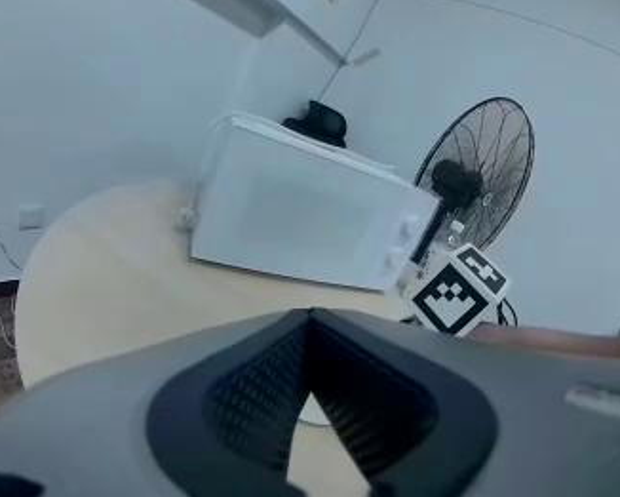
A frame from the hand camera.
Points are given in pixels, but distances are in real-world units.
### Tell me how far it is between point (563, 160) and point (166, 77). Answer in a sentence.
As the crow flies, point (563, 160) to point (166, 77) is 200.9 cm.

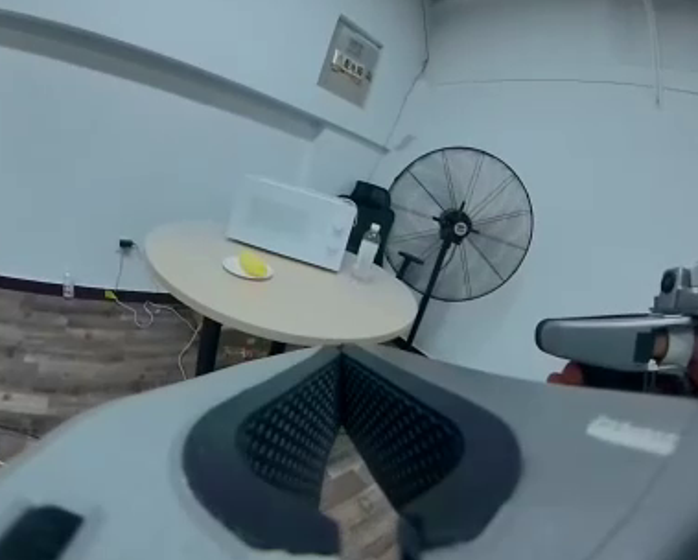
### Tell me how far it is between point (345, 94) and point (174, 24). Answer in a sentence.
As the crow flies, point (345, 94) to point (174, 24) is 120.9 cm.

